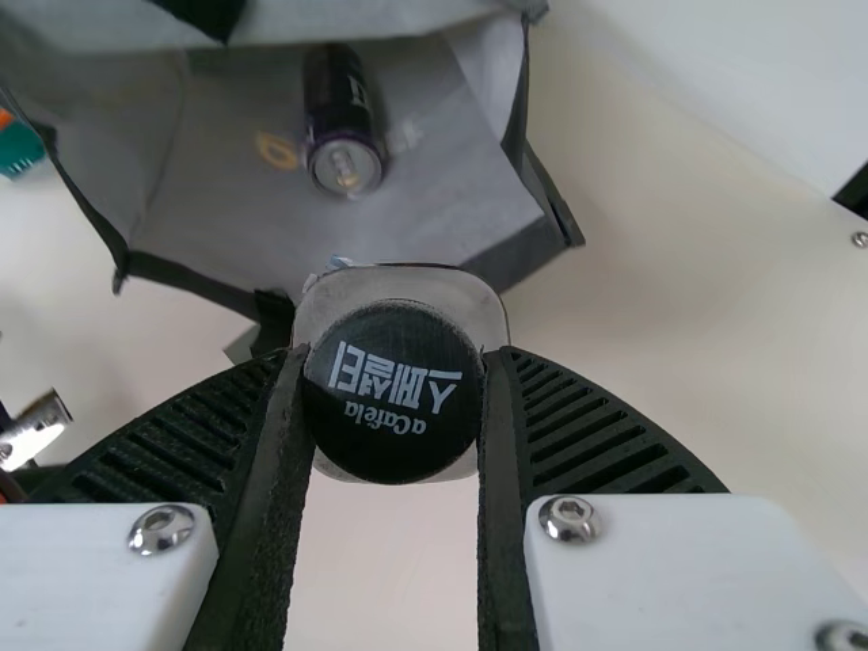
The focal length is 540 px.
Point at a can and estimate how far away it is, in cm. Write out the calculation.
Location: (345, 159)
Endpoints: (307, 128), (372, 114)
Span in the image = √((372 − 307)² + (128 − 114)²) = 66 px
Real span ≈ 4.8 cm
Distance = focal length × real span / span in the image = 540 × 4.8 / 66 = 39.3 cm
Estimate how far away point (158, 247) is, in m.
0.29
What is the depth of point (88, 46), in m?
0.23
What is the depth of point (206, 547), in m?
0.06
